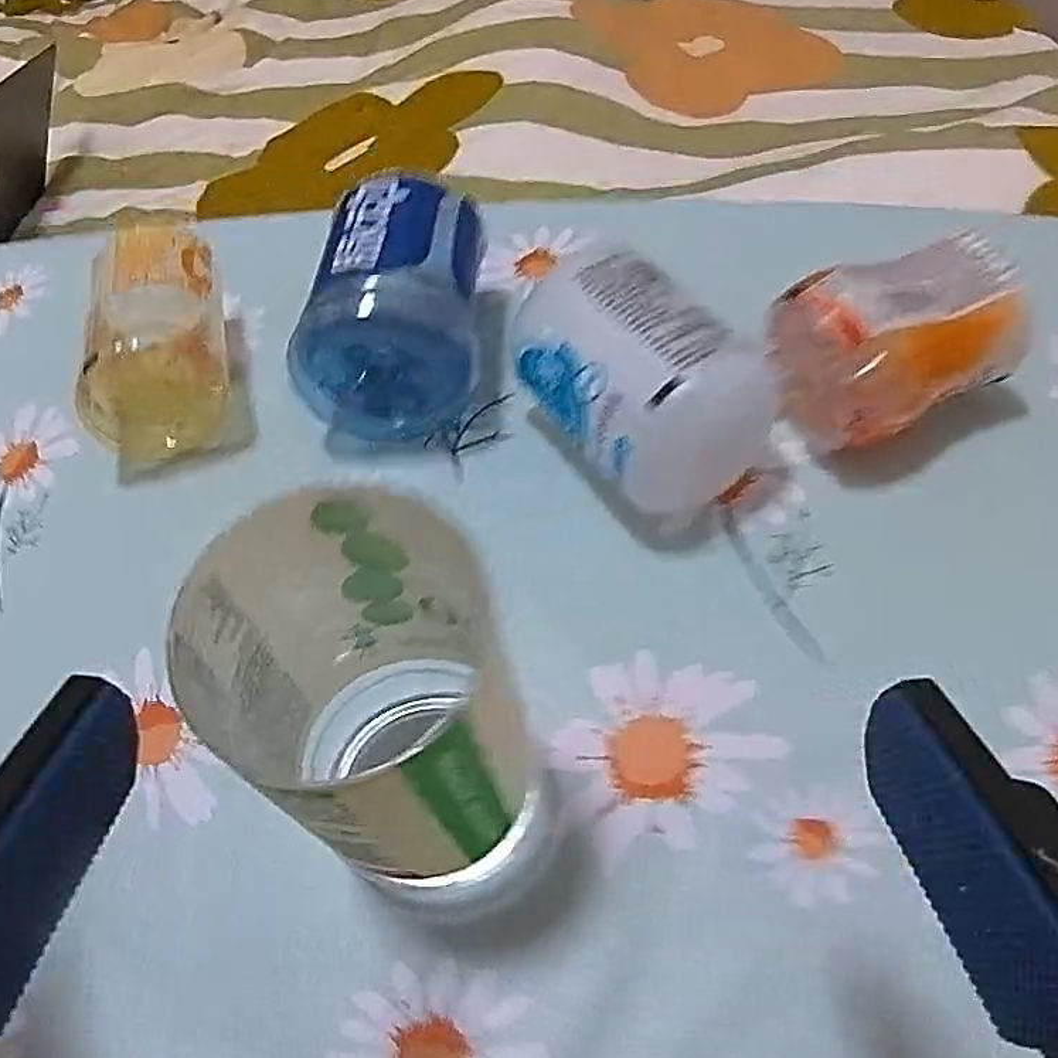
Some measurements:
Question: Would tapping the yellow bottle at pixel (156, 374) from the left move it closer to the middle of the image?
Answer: Yes

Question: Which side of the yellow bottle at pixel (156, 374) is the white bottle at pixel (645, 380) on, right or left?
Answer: Right

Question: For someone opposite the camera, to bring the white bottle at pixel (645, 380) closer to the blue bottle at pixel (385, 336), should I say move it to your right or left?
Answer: Right

